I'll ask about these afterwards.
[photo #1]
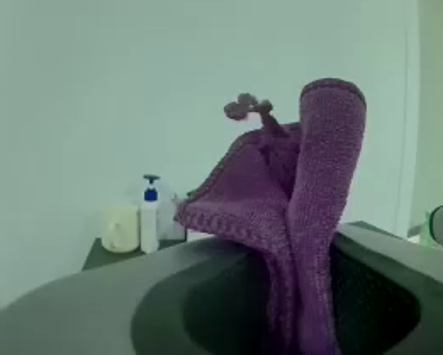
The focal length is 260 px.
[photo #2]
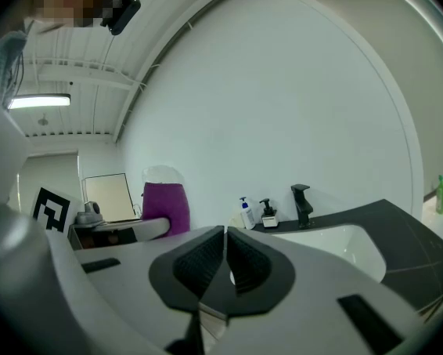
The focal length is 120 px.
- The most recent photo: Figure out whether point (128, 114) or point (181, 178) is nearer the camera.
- It looks like point (181, 178) is nearer.
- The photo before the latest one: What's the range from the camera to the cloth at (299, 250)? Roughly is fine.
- About 9cm from the camera.
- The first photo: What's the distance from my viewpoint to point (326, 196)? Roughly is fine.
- It's roughly 9cm from the lens.
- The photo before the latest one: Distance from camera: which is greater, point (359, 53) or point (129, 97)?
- It's point (359, 53).
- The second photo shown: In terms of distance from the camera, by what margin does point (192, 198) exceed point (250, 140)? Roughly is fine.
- Looks like 35cm.
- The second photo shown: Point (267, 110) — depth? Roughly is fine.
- 53cm from the camera.
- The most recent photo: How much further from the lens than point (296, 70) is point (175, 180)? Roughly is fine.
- By about 67cm.
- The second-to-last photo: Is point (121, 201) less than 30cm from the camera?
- no
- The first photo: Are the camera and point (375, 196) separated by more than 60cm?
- yes
